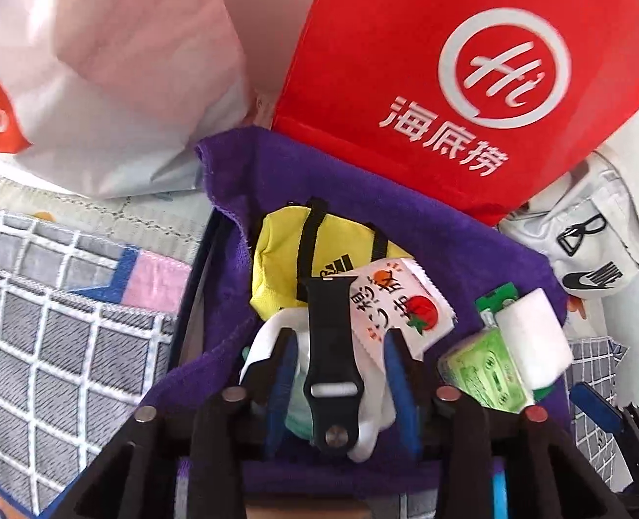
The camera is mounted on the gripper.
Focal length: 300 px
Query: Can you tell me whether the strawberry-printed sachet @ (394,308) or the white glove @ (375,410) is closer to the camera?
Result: The white glove
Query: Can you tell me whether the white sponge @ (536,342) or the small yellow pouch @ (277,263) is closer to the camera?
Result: The small yellow pouch
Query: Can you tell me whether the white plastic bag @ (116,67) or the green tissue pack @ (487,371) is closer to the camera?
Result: The white plastic bag
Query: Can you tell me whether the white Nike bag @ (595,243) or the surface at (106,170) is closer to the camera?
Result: The surface at (106,170)
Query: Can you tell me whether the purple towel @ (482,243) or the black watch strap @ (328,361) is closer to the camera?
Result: The black watch strap
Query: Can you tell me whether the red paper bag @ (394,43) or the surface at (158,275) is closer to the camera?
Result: The red paper bag @ (394,43)
